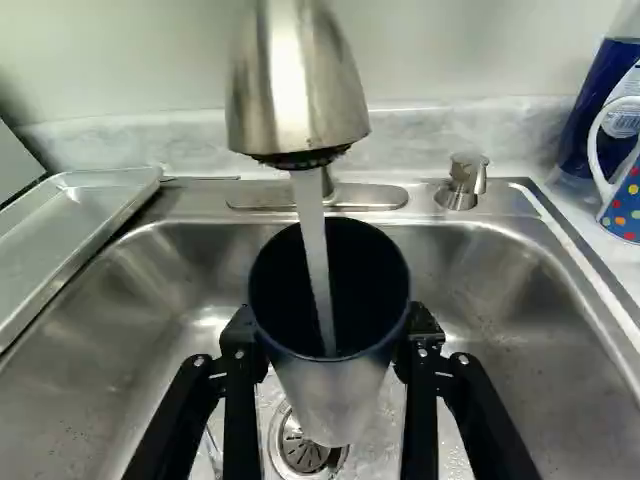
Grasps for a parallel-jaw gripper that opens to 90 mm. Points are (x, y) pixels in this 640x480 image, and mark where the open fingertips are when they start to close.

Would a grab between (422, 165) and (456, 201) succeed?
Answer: No

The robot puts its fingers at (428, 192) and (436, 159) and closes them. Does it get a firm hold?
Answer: No

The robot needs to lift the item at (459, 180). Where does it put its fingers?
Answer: [[441, 169], [489, 191]]

